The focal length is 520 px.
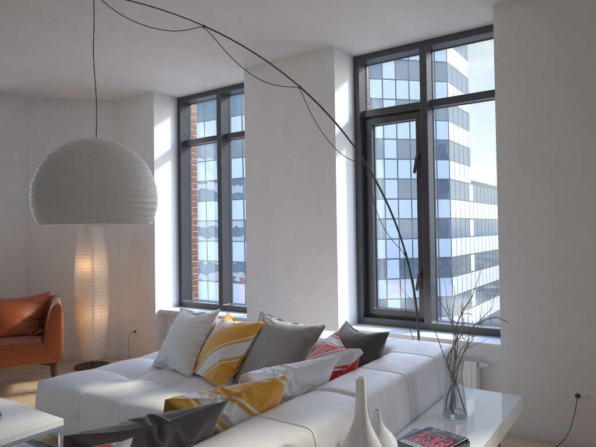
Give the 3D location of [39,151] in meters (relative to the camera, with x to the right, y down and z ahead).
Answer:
(-2.94, -0.82, 5.88)

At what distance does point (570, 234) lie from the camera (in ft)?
11.0

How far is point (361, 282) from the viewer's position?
15.1ft

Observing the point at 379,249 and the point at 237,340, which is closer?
the point at 237,340

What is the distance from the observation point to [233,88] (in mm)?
5476

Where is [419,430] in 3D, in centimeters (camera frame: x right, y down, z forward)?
(52, 89, 221)

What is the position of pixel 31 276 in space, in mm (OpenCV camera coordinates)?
(-3011, 596, 5836)

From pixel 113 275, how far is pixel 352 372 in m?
4.24

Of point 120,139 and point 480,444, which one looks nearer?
point 480,444

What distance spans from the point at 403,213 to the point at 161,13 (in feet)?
8.21

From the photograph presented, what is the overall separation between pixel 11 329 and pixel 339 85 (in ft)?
12.3

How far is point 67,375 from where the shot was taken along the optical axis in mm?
3635

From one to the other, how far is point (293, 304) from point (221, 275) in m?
1.24

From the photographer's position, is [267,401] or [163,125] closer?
[267,401]

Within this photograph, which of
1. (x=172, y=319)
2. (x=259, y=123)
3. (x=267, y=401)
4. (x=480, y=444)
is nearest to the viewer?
(x=267, y=401)

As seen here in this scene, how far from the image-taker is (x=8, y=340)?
15.4 feet

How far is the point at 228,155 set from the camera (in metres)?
5.66

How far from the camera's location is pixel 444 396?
8.29 feet

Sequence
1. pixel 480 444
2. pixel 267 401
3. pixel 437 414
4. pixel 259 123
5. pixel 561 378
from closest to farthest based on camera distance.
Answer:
1. pixel 267 401
2. pixel 480 444
3. pixel 437 414
4. pixel 561 378
5. pixel 259 123

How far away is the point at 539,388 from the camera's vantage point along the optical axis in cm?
345

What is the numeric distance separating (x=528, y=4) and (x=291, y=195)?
233 cm

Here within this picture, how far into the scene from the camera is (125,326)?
19.4ft

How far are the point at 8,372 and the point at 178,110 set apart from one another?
11.0 ft
